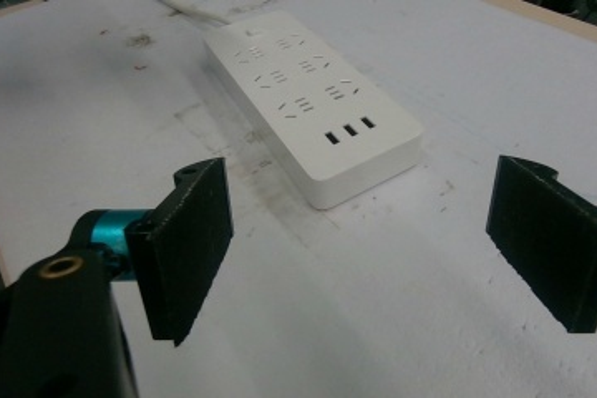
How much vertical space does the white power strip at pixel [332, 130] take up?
Its top is 30mm up.
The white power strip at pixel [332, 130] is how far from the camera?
Maybe 238mm.
